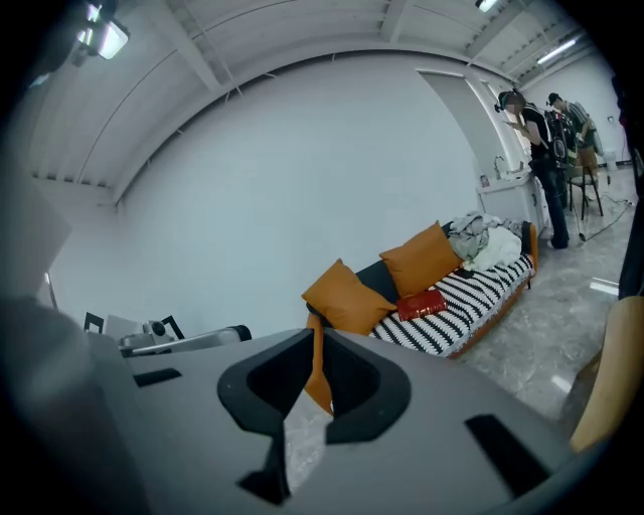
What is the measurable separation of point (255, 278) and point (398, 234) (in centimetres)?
119.4

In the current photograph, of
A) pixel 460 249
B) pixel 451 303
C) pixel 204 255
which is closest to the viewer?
pixel 451 303

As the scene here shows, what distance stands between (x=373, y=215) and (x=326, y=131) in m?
0.78

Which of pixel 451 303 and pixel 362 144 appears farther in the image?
pixel 362 144

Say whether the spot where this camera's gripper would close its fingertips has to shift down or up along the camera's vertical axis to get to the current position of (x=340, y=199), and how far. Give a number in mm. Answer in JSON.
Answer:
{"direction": "up", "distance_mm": 474}

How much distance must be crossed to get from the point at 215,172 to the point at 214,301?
3.728ft

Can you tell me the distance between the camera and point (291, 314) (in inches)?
46.64

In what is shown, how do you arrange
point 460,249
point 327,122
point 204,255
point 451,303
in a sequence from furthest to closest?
point 204,255 > point 327,122 > point 460,249 > point 451,303

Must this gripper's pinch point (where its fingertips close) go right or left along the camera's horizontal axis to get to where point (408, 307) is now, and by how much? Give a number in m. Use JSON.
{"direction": "right", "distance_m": 0.509}

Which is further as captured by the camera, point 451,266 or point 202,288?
point 202,288

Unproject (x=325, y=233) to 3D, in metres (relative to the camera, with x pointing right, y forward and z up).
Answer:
(0.015, 1.122, 0.165)

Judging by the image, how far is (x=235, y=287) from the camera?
1163mm

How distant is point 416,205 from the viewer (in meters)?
1.10

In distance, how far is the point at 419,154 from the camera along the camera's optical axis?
1.04 m

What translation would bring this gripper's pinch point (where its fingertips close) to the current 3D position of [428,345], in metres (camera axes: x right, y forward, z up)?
(0.485, 0.451, -0.356)

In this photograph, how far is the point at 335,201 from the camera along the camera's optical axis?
1.09 m

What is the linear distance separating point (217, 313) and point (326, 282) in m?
1.07

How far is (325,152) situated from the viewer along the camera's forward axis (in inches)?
41.08

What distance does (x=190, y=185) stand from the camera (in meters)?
1.06

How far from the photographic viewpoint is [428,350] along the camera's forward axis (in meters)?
0.54

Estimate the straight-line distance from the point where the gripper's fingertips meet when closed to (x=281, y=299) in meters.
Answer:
1.15

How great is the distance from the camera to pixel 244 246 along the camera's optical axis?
1.13m

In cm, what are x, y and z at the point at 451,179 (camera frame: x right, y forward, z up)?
(117.1, 106.7, 70.3)

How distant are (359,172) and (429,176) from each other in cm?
63.0

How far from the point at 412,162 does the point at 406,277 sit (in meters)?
0.95

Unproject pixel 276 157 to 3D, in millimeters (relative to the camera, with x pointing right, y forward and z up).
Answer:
(-370, 1045, 774)
